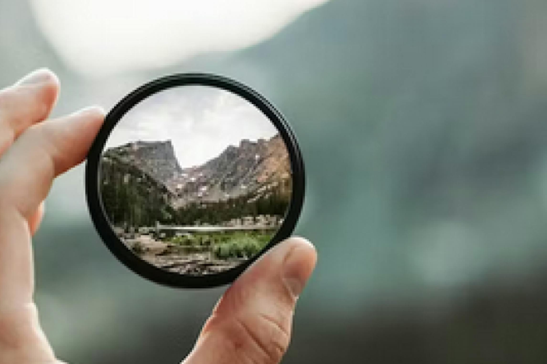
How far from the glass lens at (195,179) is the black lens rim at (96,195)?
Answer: Approximately 0.030m.
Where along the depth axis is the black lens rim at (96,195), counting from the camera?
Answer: It's about 0.291m away.
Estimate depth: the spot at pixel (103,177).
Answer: The camera is 0.291m from the spot at pixel (103,177).
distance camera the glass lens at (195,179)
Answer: 0.285m, roughly.
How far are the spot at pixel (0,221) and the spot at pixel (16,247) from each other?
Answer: 0.008m or so.
